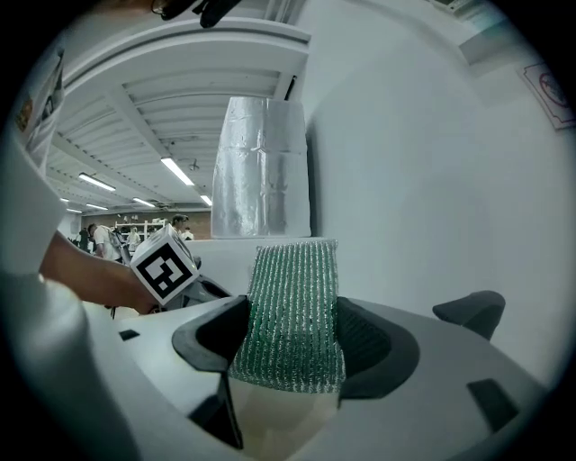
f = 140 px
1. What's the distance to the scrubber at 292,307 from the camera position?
About 3.5 inches.
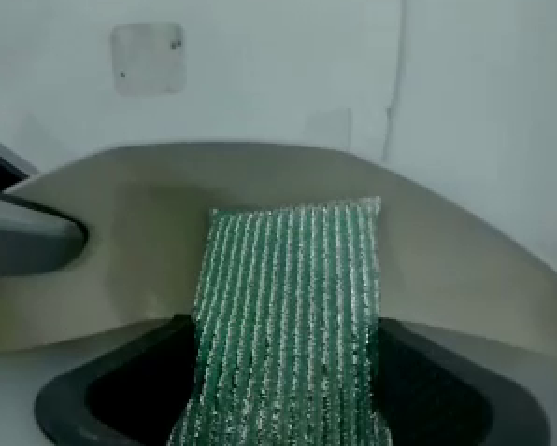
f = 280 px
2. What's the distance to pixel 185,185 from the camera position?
About 5.3 inches.
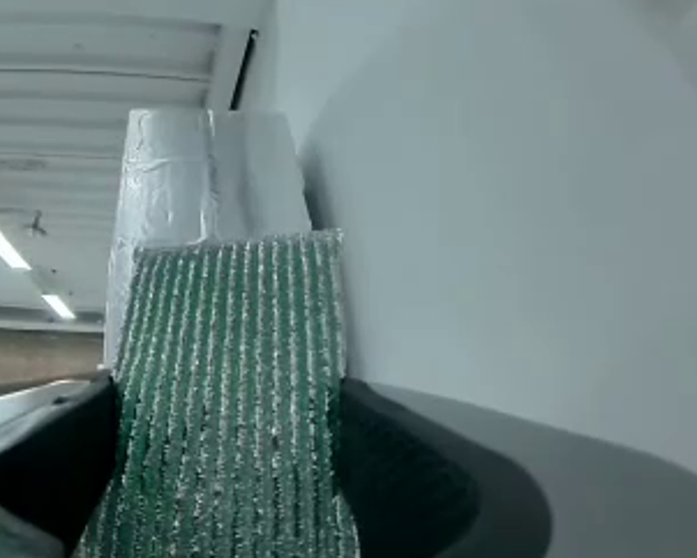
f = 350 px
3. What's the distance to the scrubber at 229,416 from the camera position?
About 3.7 inches.
